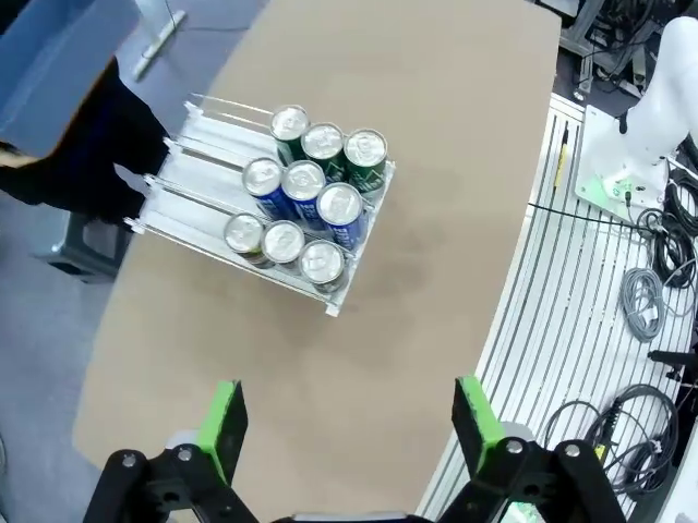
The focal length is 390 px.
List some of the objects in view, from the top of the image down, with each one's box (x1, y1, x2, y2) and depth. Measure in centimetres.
- green soda can: [270, 106, 310, 167], 46.9 cm
- green soda can: [301, 123, 347, 183], 46.0 cm
- green soda can: [344, 129, 387, 193], 45.6 cm
- blue soda can: [242, 158, 298, 220], 45.8 cm
- blue soda can: [281, 160, 326, 230], 45.2 cm
- blue soda can: [317, 183, 365, 251], 44.6 cm
- gray stool: [32, 208, 130, 283], 123.8 cm
- silver soda can: [224, 214, 274, 269], 46.5 cm
- silver soda can: [262, 220, 305, 273], 45.9 cm
- silver soda can: [300, 240, 348, 294], 45.1 cm

